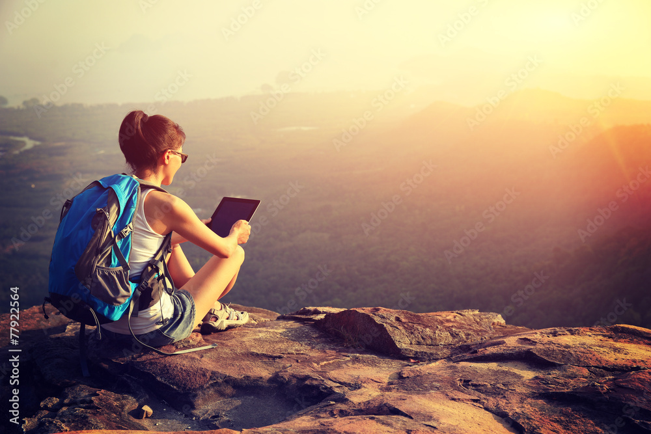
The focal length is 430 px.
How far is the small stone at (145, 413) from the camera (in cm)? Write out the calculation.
Edge pixels: (144, 405), (144, 419)
Actual size ~ 9.7 cm
Size in pixels = 419 - 405 = 14 px
Distance from the camera = focal length * actual size / size in pixels = 430 * 9.7 / 14 = 297.9 cm
